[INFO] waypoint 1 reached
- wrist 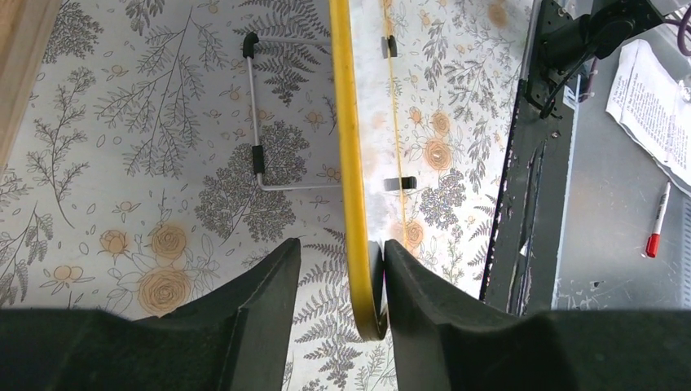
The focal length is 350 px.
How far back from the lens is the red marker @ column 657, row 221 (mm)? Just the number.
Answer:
623
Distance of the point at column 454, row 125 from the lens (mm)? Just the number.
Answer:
448
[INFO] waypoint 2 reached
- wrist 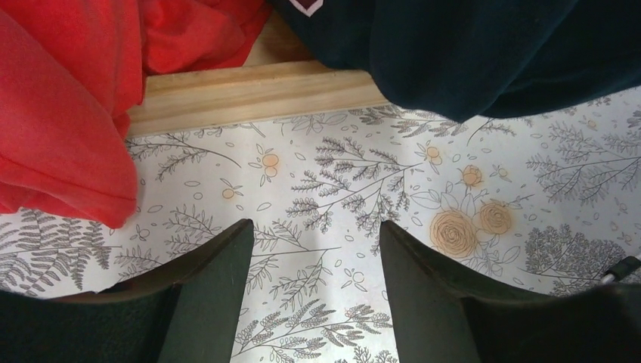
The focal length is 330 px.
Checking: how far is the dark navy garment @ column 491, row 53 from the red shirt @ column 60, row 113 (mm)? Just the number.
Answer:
170
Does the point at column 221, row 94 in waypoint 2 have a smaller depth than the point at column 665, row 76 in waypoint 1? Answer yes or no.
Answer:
yes
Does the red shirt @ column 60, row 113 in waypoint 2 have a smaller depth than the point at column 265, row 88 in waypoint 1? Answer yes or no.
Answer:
yes
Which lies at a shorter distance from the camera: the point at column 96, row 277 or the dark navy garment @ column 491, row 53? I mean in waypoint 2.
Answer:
dark navy garment @ column 491, row 53
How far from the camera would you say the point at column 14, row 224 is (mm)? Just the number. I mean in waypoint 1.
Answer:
251
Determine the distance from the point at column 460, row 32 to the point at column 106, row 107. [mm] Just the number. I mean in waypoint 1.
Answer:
432
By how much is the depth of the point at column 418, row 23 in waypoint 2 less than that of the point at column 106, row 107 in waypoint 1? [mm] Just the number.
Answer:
159
